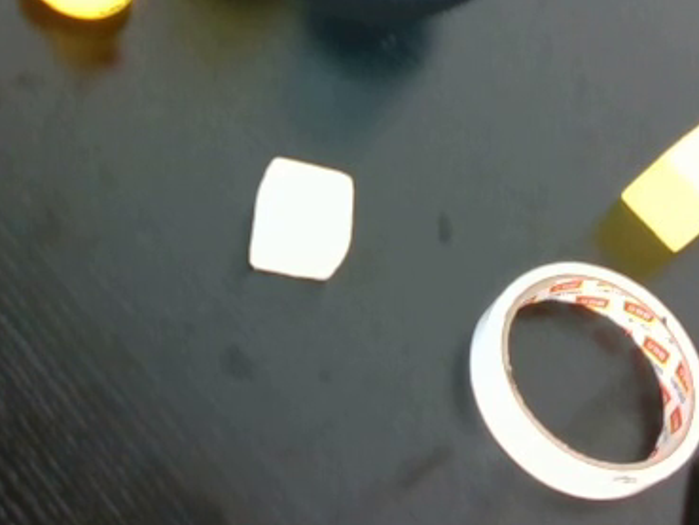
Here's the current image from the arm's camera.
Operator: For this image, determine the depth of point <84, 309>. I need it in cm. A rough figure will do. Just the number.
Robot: 43
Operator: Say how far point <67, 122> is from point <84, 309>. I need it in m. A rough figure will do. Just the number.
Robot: 0.09
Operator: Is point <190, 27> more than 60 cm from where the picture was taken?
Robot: no
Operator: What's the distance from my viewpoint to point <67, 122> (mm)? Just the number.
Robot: 464
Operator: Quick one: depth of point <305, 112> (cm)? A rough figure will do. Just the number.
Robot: 51
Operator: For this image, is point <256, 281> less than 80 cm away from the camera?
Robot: yes
